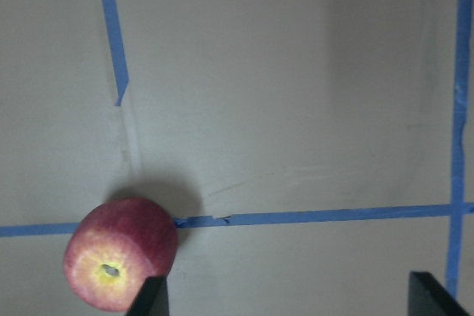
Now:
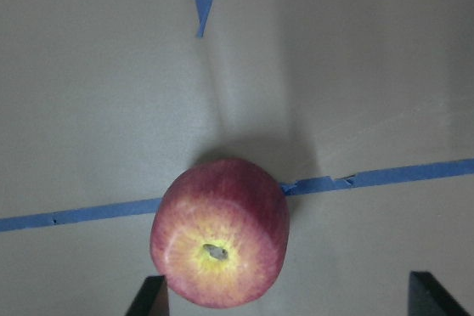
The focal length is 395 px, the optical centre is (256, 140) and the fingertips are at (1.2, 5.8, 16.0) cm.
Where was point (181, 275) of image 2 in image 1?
[84, 286]
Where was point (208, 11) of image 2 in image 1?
[125, 88]
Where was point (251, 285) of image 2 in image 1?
[135, 296]
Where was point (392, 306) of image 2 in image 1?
out of view
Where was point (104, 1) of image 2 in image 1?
[45, 70]
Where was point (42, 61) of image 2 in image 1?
out of view
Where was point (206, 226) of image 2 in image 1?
[104, 252]
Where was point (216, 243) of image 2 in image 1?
[111, 264]
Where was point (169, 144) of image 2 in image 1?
[90, 182]
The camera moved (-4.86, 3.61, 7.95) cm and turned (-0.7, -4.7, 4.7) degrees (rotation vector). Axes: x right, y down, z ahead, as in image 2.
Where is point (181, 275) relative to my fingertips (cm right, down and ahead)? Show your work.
In image 1: (84, 286)
Lens distortion: small
Without the rotation = (84, 286) rotated by (0.7, 4.7, -4.7) degrees = (134, 288)
Disparity in x = 134 - 181 = -47 px
Pixels from centre = 134 - 256 = -122 px
Depth = (focal length × move right - pixels from centre × move ahead) / disparity = (395 × (-4.86) - (-122) × 7.95) / (-47) = (-1919.7 - (-969.9)) / (-47) = -949.8 / (-47) = 20.2 cm
Right of the camera = (x - centre x) × depth / focal length = (181 - 256) × 20.2 / 395 = -3.8 cm
Down from the camera = (y - centre y) × depth / focal length = (275 - 140) × 20.2 / 395 = 6.9 cm
From the fingertips = (right, down, depth) - fingertips = (-3.8, 6.9, 20.2) - (1.2, 5.8, 16.0) = (-5.0, 1.1, 4.2) cm
Would closing now pinch that exact spot? no
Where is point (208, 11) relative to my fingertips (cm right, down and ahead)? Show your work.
In image 1: (125, 88)
Lens distortion: small
Without the rotation = (125, 88) rotated by (0.7, 4.7, -4.7) degrees = (156, 94)
Disparity in y = 94 - 11 = 83 px
Pixels from centre = 94 - 140 = -46 px
Depth = (focal length × move down - pixels from centre × move ahead) / disparity = (395 × 3.61 - (-46) × 7.95) / 83 = (1425.95 - (-365.7)) / 83 = 1791.65 / 83 = 21.6 cm
Right of the camera = (x - centre x) × depth / focal length = (208 - 256) × 21.6 / 395 = -2.6 cm
Down from the camera = (y - centre y) × depth / focal length = (11 - 140) × 21.6 / 395 = -7.1 cm
From the fingertips = (right, down, depth) - fingertips = (-2.6, -7.1, 21.6) - (1.2, 5.8, 16.0) = (-3.8, -12.9, 5.6) cm
Would closing now pinch that exact spot? no
